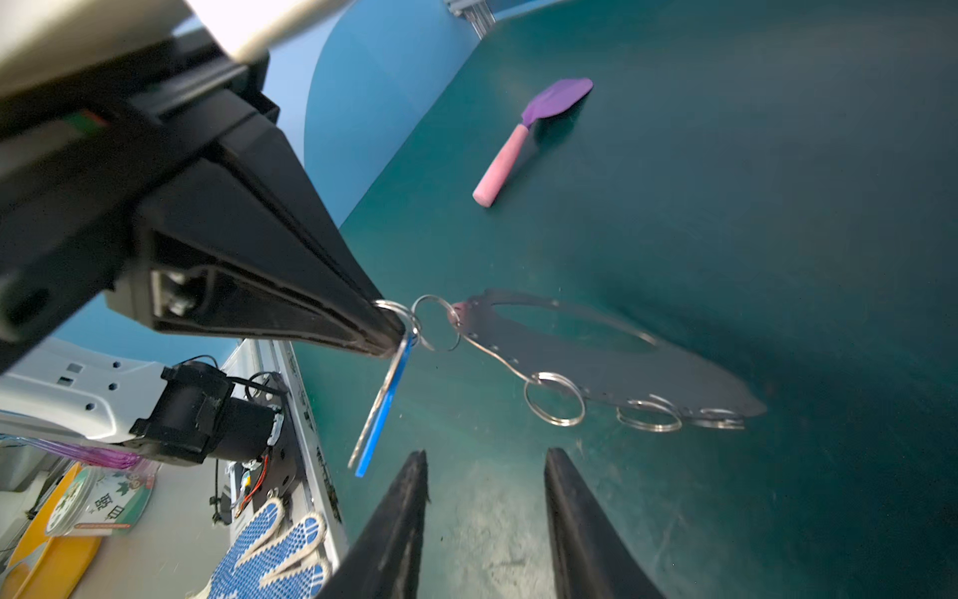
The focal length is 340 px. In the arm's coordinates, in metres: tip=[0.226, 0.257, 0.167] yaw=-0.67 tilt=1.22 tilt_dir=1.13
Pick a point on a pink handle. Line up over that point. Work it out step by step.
Pink handle: at (487, 190)
Going straight down, the gripper lands at: (619, 516)
Offset right in the image ~ -0.068 m
Offset up in the image ~ 0.306 m
Image right, in the arm's axes = (cos(yaw), sin(yaw)) = (cos(-0.67), sin(-0.67)) = (0.784, -0.621)
Image up, in the arm's axes = (-sin(yaw), cos(yaw)) = (0.621, 0.784)
Move = offset right * image right + offset up * image up = -0.068 * (0.784, -0.621) + 0.306 * (0.621, 0.784) = (0.137, 0.282) m
Goal = tip + move = (0.226, 0.257) + (0.137, 0.282) = (0.363, 0.539) m
Length of the move = sqrt(0.137**2 + 0.282**2) = 0.314 m
Lined up to begin with (within 0.02 m)? 0.314 >= 0.02, so no
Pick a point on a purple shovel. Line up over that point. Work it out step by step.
Purple shovel: at (567, 90)
Going straight down, the gripper lands at: (619, 516)
Offset right in the image ~ 0.051 m (as if seen from straight overhead; perspective puts the point's pixel left of the landing spot)
Offset up in the image ~ 0.411 m
Image right, in the arm's axes = (cos(yaw), sin(yaw)) = (cos(-0.67), sin(-0.67)) = (0.784, -0.621)
Image up, in the arm's axes = (-sin(yaw), cos(yaw)) = (0.621, 0.784)
Move = offset right * image right + offset up * image up = 0.051 * (0.784, -0.621) + 0.411 * (0.621, 0.784) = (0.295, 0.291) m
Goal = tip + move = (0.226, 0.257) + (0.295, 0.291) = (0.521, 0.548) m
Length of the move = sqrt(0.295**2 + 0.291**2) = 0.414 m
Lined up to begin with (within 0.02 m)? 0.414 >= 0.02, so no
